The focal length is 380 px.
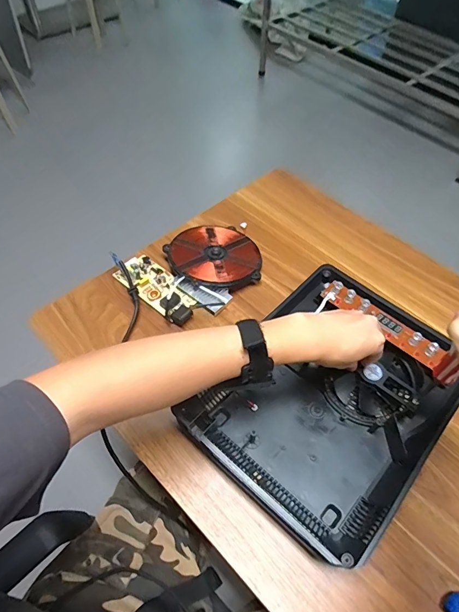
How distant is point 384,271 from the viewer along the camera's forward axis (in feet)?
2.265

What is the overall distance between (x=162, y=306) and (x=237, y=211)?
0.267 meters

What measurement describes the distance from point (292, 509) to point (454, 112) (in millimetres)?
2291

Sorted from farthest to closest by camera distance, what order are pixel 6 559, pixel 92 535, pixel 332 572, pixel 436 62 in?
pixel 436 62, pixel 92 535, pixel 6 559, pixel 332 572

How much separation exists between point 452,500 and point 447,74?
234.0 centimetres

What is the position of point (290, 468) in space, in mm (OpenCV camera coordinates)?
(75, 204, 459)

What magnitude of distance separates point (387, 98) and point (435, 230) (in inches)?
31.25

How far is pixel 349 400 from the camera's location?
51.0cm

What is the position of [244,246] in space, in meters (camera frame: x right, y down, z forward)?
(0.027, -0.103, 0.689)

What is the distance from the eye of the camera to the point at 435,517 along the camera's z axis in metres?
0.442

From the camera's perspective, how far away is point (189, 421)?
18.13 inches

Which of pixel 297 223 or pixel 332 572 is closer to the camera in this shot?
pixel 332 572

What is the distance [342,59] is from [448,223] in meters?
1.125

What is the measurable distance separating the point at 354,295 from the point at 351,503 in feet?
0.951

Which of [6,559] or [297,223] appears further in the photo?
[297,223]

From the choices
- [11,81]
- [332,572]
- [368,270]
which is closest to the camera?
[332,572]

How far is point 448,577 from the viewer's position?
40.1cm

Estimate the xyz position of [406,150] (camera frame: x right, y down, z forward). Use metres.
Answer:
(1.028, -0.895, 2.275)

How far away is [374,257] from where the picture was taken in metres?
0.709

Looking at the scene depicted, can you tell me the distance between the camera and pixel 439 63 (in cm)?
209.5

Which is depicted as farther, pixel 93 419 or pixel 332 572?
pixel 332 572

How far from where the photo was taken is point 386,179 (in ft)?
7.806

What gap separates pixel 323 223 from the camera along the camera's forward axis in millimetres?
751
